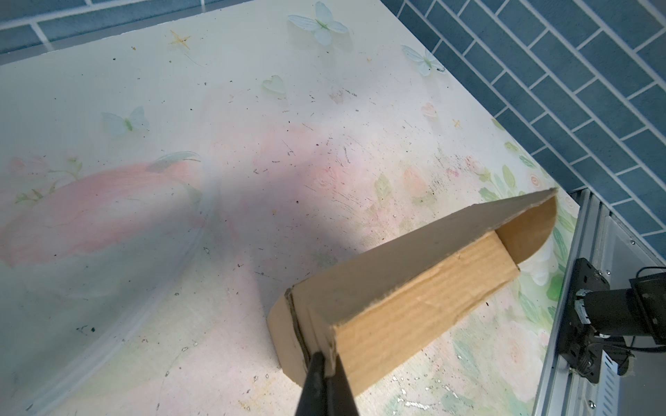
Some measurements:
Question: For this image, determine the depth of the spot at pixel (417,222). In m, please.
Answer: Around 0.355 m

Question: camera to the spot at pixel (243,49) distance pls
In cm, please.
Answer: Around 36.2 cm

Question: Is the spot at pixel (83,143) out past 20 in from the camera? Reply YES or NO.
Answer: NO

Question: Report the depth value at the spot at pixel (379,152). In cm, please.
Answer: Around 37.8 cm

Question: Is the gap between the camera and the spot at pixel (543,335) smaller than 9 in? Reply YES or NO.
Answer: NO

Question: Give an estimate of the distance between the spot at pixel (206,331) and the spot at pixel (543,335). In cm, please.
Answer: Around 47.8 cm

